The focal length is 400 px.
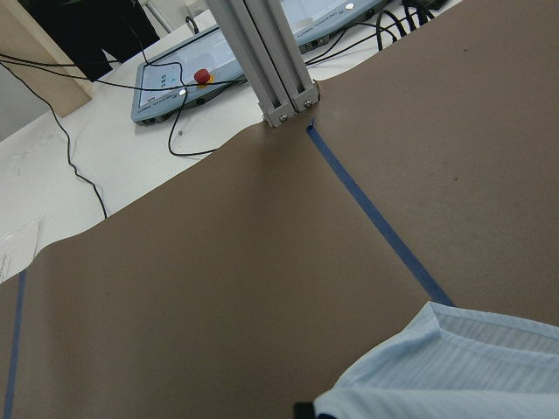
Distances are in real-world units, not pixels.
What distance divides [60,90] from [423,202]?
93.1cm

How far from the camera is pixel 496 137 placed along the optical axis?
0.355m

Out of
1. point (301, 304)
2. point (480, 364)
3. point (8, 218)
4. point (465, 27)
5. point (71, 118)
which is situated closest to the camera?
point (480, 364)

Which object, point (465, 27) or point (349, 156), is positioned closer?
point (349, 156)

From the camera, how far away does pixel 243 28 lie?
388 millimetres

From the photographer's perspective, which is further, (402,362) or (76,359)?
(76,359)

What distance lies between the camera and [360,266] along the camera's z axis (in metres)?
0.335

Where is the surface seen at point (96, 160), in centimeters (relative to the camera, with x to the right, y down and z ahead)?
(-37.0, -9.9, 81.8)

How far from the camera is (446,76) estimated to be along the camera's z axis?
0.423m

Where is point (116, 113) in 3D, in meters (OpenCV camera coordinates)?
(-0.363, -0.215, 0.903)

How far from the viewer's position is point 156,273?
423mm

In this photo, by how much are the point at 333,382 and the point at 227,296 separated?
0.125 m

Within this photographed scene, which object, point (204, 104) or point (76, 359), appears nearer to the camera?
point (76, 359)

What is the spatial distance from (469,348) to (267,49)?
32.3 cm

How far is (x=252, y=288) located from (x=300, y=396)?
10.4 centimetres

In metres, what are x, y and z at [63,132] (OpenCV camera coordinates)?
(-0.510, -0.182, 0.955)

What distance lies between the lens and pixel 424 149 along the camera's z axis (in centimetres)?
37.9

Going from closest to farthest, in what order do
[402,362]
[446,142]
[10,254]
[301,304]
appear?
[402,362] < [301,304] < [446,142] < [10,254]

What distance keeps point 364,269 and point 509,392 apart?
0.128 meters

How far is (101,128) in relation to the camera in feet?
2.936

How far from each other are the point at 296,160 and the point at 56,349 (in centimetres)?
31.7

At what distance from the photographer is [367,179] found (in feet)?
1.260

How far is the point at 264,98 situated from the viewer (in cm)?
44.5
